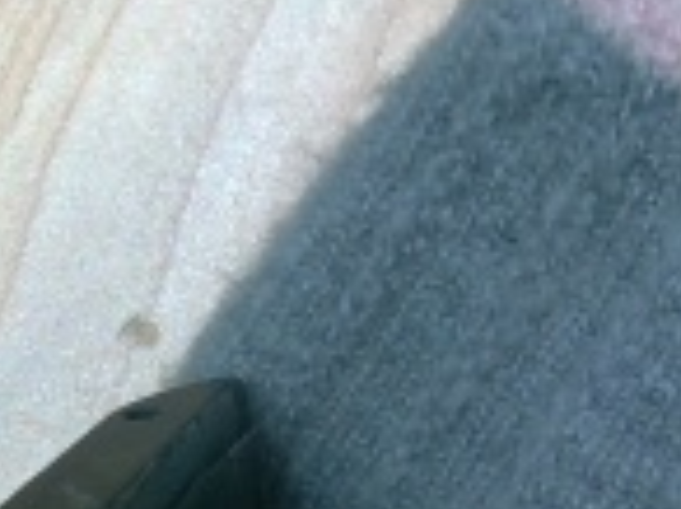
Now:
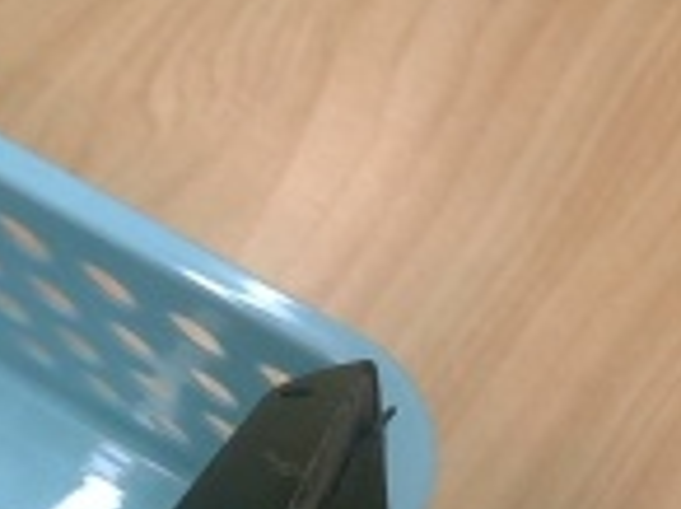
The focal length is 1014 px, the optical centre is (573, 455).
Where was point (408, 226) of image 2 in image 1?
out of view
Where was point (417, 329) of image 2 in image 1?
out of view
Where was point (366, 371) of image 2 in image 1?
on the gripper
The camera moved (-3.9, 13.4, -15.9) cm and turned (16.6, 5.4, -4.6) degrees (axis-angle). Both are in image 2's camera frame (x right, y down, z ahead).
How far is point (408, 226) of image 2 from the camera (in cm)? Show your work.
In image 1: out of view, so can't triangulate
Estimated depth ≈ 23.4 cm
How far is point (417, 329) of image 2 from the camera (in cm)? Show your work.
In image 1: out of view, so can't triangulate
Estimated depth ≈ 22.4 cm
